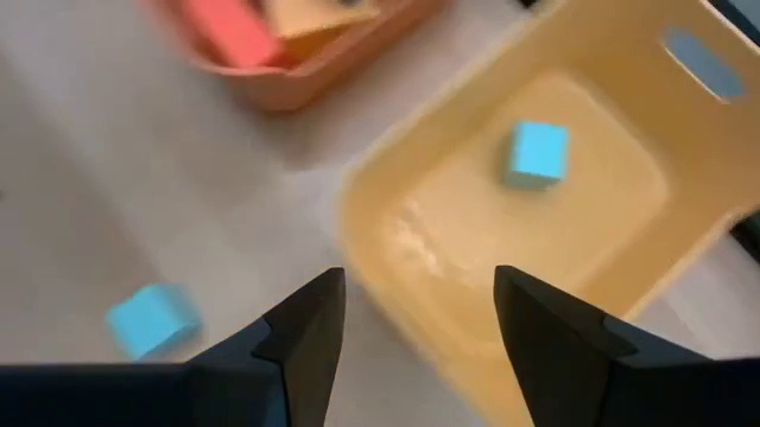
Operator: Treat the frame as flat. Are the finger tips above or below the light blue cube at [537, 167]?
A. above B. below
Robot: B
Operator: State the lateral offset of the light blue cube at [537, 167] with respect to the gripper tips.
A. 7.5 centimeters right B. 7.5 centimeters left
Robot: A
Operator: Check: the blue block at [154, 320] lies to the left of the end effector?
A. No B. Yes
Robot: B
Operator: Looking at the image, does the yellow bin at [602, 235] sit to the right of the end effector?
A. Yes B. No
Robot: A
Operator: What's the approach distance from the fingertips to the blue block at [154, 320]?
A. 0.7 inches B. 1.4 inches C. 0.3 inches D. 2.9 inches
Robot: D
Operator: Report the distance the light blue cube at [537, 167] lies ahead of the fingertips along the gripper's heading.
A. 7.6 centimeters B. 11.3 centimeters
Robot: B
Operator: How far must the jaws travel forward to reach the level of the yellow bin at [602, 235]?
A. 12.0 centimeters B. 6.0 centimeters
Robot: A
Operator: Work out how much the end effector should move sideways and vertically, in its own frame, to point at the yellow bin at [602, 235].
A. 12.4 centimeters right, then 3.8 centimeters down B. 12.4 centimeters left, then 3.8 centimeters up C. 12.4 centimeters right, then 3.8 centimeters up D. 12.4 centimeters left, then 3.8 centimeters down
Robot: A
